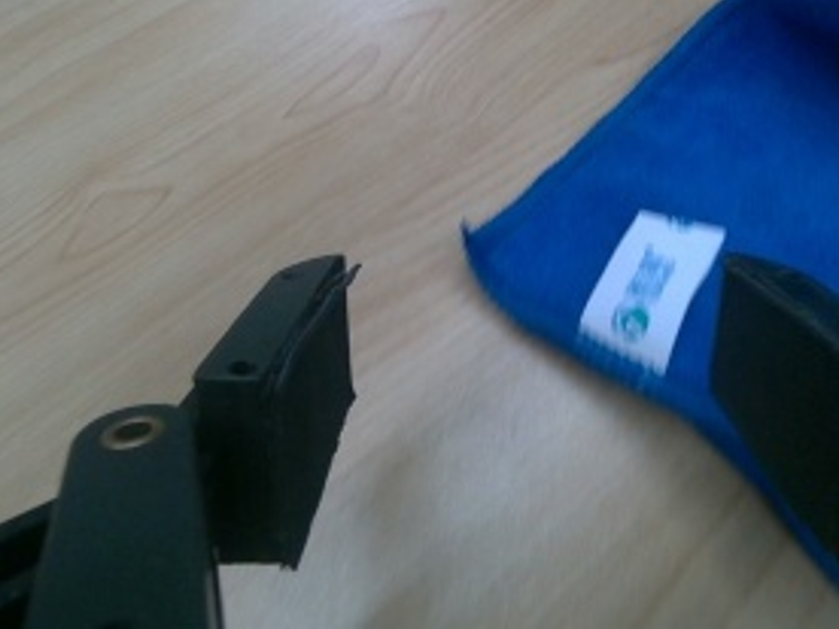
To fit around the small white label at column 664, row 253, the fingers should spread 0.8 inches.
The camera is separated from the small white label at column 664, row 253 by 6.1 inches.
